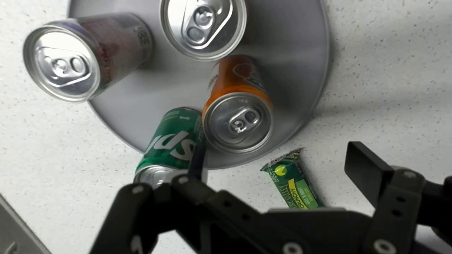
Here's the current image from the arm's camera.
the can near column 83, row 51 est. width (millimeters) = 57
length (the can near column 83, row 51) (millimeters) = 107
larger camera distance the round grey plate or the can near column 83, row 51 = round grey plate
